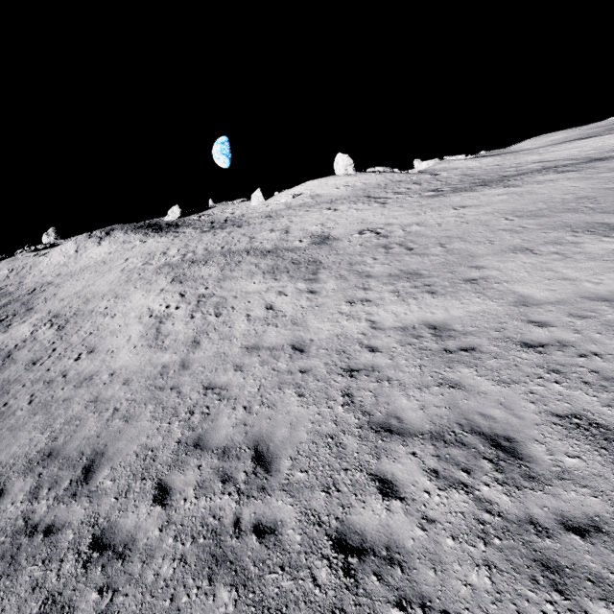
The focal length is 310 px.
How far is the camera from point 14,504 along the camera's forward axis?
6.38 metres

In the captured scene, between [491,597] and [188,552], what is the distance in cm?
400

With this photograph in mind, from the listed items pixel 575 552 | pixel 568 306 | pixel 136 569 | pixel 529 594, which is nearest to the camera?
pixel 529 594

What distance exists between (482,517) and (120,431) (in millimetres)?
8092

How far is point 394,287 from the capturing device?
38.3 feet

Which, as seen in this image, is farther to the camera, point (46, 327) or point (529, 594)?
point (46, 327)

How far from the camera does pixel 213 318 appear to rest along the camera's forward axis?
1380 cm

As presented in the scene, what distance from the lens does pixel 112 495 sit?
5.98m

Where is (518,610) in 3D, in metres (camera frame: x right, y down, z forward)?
(2.18, 3.12, 3.16)

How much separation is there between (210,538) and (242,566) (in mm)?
764

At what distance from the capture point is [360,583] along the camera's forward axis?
371cm

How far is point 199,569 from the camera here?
4309 mm

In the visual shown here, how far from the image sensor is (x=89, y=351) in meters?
13.8

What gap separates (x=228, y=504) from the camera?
17.0 feet

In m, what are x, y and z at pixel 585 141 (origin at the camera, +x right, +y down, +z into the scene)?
(27.84, -16.53, 30.67)

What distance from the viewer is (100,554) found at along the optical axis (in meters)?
4.89

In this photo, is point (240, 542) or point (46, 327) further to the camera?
point (46, 327)

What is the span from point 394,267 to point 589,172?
1549 cm

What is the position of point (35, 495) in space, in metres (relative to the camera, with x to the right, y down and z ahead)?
(-5.73, 3.97, 6.47)

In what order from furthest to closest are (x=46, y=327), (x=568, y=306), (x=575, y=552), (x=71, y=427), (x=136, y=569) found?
(x=46, y=327) > (x=71, y=427) > (x=568, y=306) > (x=136, y=569) > (x=575, y=552)

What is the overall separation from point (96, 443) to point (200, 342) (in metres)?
4.90

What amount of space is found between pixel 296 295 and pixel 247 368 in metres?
5.03

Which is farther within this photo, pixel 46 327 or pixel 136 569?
pixel 46 327
